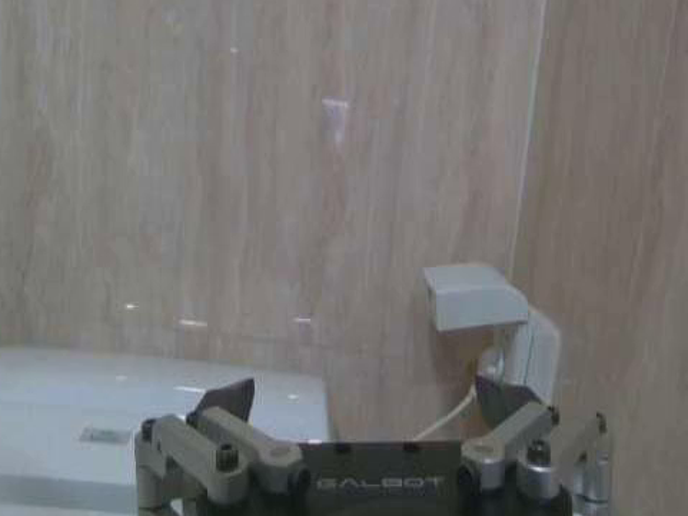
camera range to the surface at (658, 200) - 0.424 m.
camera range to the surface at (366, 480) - 0.140 m.
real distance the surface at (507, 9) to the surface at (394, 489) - 0.639 m.
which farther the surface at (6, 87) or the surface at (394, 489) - The surface at (6, 87).
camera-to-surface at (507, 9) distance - 0.650 m.
